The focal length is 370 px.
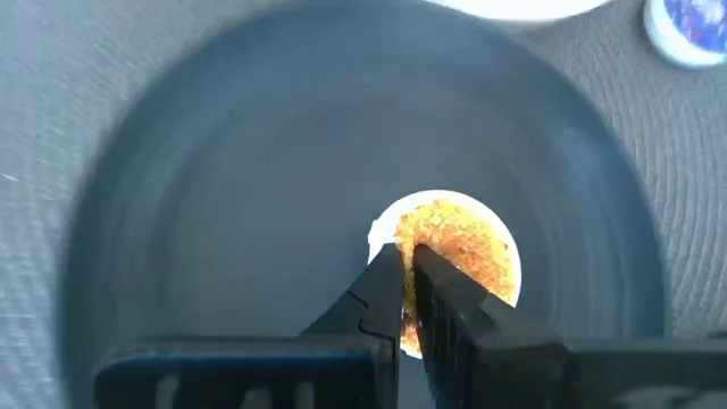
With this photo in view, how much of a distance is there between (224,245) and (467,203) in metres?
0.083

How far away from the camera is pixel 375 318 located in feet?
0.210

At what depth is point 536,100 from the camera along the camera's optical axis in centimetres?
14.4

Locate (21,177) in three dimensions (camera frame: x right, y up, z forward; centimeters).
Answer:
(-12.0, 1.0, 12.8)

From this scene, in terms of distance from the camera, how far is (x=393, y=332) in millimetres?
60

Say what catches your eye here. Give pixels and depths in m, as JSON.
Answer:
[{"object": "round black plate", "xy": [149, 216], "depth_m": 0.120}, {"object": "orange-iced mini donut", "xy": [461, 252], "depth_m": 0.109}]

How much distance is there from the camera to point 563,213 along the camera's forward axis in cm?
14.6

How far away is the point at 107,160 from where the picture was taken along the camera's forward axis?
11.1cm

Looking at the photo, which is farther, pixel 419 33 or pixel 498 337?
pixel 419 33

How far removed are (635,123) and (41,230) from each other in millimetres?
250

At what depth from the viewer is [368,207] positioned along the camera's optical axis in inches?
5.47

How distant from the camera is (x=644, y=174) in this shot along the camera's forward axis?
0.169 meters

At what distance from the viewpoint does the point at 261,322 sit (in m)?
0.126

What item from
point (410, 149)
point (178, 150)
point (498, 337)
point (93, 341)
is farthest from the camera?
point (410, 149)

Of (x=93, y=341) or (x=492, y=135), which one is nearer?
(x=93, y=341)

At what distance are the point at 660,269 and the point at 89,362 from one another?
0.186 m

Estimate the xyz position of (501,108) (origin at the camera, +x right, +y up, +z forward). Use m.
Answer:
(0.056, 0.039, 0.148)

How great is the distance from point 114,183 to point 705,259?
24.2 centimetres
